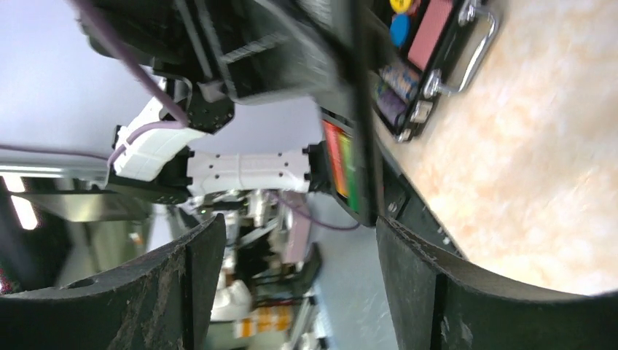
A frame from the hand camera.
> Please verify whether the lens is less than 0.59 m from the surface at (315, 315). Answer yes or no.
No.
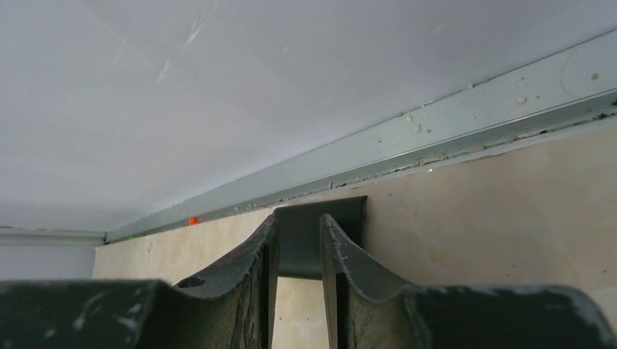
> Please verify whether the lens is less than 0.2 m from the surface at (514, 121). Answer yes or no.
Yes.
